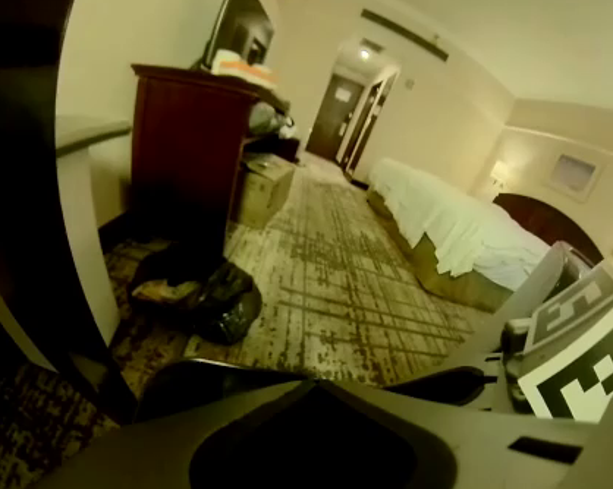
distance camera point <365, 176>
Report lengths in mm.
3535mm
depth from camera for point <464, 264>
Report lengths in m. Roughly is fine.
1.08m
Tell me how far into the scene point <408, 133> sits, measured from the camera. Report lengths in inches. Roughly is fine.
125in
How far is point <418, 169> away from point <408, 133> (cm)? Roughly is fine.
60cm
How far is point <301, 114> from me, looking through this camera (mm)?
3058mm
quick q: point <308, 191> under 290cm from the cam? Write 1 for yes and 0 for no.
1
